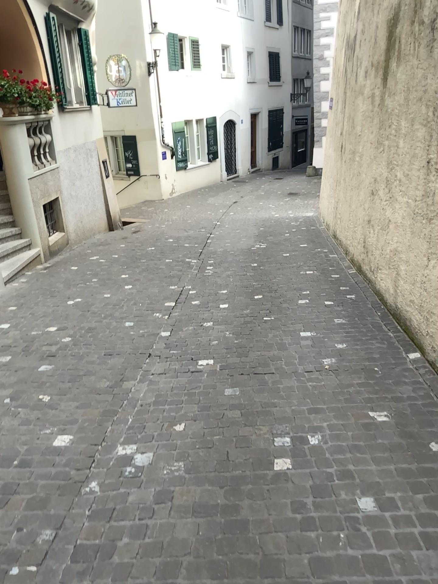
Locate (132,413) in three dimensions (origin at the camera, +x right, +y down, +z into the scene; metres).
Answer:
(-0.55, 0.82, 3.15)

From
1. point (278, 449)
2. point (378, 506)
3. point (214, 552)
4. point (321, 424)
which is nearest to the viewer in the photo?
point (214, 552)

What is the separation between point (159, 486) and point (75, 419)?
0.95 metres

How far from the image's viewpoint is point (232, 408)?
3.10 metres

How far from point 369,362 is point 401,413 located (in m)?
0.78

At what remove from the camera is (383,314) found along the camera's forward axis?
4.73 m

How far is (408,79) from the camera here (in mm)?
4051

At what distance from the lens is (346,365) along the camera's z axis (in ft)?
11.9

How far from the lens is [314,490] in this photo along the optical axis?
225cm

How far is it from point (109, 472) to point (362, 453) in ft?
4.30

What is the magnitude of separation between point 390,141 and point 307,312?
5.84 feet

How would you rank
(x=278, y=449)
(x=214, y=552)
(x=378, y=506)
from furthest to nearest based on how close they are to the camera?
1. (x=278, y=449)
2. (x=378, y=506)
3. (x=214, y=552)

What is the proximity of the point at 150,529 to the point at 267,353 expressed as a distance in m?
2.05

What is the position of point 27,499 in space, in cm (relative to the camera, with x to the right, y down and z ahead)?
(-92, 103, 234)

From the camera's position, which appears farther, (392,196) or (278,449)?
(392,196)

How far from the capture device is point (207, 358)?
3.96m

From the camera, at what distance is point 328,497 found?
2199mm

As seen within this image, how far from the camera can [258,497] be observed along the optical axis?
2.24 meters

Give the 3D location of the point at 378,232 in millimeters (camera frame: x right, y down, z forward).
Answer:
(1608, -530, 4879)

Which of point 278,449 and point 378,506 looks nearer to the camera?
point 378,506

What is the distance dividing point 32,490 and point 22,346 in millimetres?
2226

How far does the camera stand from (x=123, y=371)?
3.81m
